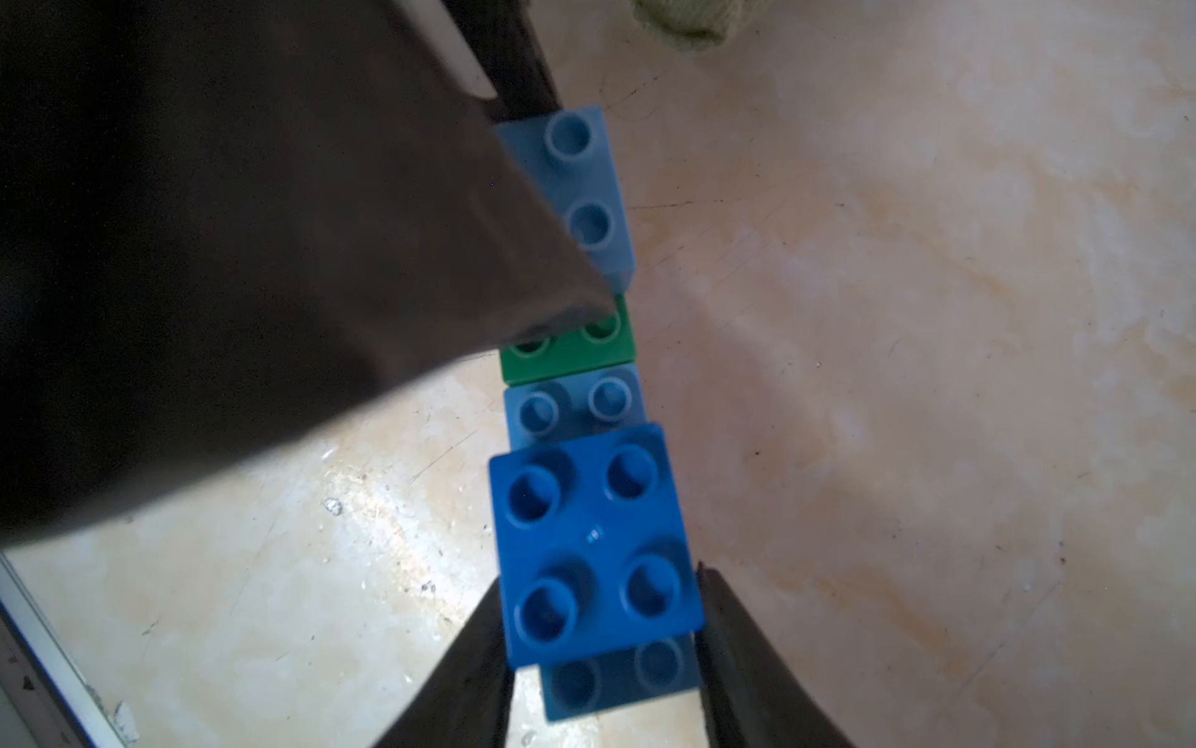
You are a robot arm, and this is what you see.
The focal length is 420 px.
Set the gripper width for the blue block at 595,567: how wide is it?
35 millimeters wide.
For my depth test, please say which of the blue block at 595,567 and the green block at 600,346 is the farther object.
The green block is the farther one.
